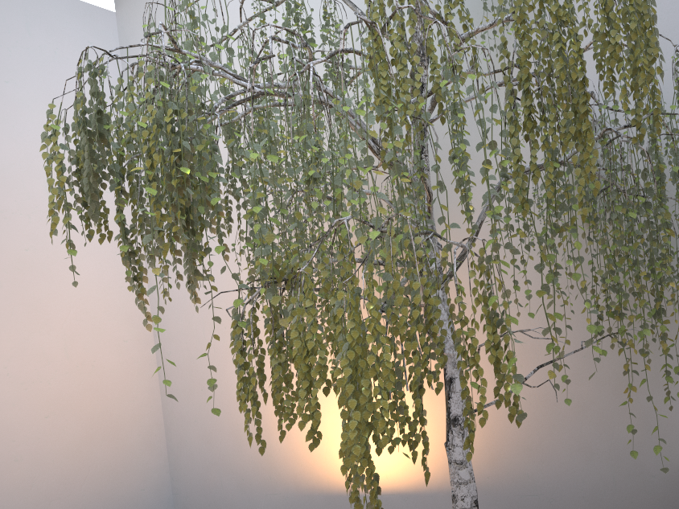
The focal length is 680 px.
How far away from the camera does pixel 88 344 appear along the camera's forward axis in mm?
4194

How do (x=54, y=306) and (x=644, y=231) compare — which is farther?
(x=54, y=306)

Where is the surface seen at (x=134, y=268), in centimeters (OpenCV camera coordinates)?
(-59, 5, 224)

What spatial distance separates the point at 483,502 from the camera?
3.08m

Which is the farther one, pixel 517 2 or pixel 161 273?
pixel 161 273

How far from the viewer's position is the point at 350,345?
1.48m

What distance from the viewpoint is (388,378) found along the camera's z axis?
1.51 m

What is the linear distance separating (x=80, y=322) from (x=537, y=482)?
2682 mm

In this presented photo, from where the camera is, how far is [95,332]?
13.9 ft

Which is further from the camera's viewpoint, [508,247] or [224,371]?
[224,371]

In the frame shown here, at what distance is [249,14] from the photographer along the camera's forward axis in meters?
4.00

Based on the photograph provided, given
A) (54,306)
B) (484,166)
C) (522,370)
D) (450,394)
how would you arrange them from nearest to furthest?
1. (484,166)
2. (450,394)
3. (522,370)
4. (54,306)

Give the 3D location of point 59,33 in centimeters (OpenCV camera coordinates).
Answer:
(-153, -122, 439)

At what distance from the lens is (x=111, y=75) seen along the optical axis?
460 cm

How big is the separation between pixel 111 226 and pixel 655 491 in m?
3.39

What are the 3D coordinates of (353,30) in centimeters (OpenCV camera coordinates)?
(6, -112, 357)

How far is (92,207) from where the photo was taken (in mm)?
2094

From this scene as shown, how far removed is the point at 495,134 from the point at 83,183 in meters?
1.70

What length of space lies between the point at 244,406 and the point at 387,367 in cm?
64

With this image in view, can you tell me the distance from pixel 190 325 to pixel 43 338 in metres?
0.71

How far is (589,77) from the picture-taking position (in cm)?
278

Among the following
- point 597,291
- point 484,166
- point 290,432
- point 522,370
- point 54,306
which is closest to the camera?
point 484,166

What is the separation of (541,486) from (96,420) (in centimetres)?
254
